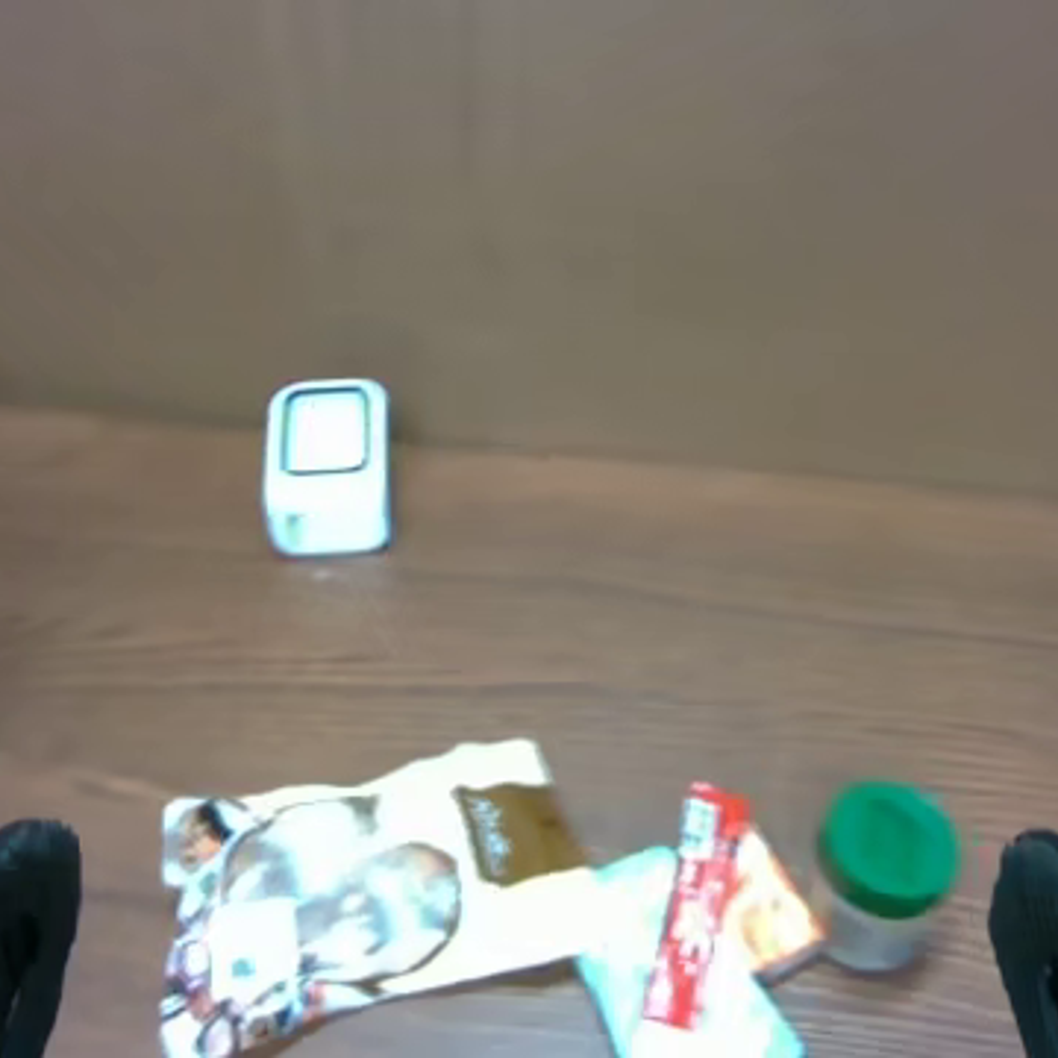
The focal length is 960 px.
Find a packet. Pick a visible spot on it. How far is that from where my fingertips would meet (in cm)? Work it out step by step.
Where the fingertips would meet: pixel (539, 875), depth ≈ 9.5 cm
Packet: pixel (395, 886), depth ≈ 51.9 cm
Forward = object depth - fingertip depth = 51.9 - 9.5 = 42.4 cm
Right of the fingertips ≈ -7.9 cm
Down from the fingertips ≈ 16.2 cm
Distance = √(forward² + right² + down²) = √(42.4² + (-7.9)² + 16.2²) = 46.1 cm
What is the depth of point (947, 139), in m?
0.62
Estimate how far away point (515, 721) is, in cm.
63.1
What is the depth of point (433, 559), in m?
0.75
